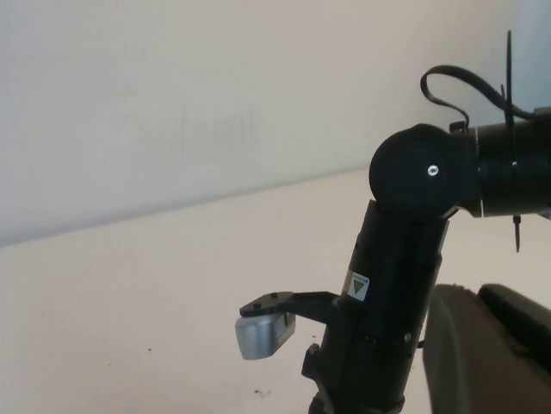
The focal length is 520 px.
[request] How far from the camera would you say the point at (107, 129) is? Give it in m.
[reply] 0.687 m
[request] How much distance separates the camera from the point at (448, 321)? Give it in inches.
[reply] 3.7 in
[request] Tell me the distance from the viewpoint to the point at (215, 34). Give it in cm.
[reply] 68.7 cm
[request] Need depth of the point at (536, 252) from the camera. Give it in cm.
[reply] 70.0 cm
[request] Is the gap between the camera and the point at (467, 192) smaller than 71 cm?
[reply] yes
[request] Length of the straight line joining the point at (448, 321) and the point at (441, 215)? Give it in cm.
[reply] 22.3 cm
